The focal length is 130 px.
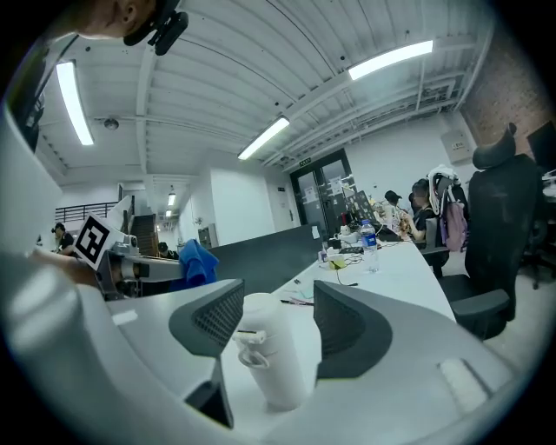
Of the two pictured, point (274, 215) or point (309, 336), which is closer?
point (309, 336)

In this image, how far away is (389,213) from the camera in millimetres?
1546

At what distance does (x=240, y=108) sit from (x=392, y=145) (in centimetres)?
330.7

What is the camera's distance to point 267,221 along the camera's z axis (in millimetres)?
3180

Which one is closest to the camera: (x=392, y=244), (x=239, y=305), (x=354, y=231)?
(x=239, y=305)

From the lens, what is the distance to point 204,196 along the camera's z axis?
2.627 meters

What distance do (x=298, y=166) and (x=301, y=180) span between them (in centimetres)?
45.8

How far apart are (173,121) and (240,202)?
6.379 ft

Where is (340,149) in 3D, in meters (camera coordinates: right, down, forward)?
(1.703, -1.860, 3.226)

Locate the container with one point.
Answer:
[270, 356]

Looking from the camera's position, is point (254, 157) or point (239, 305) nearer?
point (239, 305)

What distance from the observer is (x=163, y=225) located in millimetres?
4212

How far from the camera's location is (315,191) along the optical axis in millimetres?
3880

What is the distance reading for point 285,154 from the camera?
3052 millimetres

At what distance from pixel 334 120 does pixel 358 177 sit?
1.537 m

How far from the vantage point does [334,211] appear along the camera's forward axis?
3533 millimetres

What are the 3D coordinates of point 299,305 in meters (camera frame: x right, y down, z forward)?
(0.071, 0.303, 0.397)

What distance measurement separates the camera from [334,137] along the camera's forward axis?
2948mm
